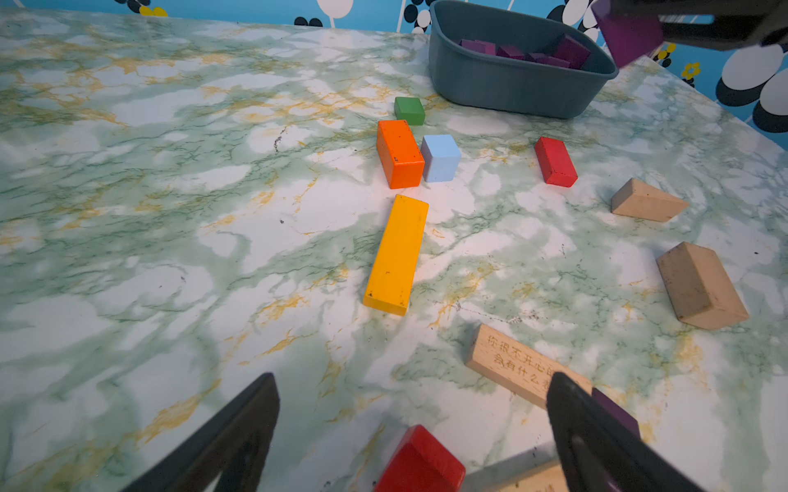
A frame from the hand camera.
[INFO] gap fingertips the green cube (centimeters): 28
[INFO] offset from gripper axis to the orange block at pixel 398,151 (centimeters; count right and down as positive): -1, -4
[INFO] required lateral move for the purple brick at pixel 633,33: right
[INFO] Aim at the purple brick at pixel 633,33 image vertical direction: up
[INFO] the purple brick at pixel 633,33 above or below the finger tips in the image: above
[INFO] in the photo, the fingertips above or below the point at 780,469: above
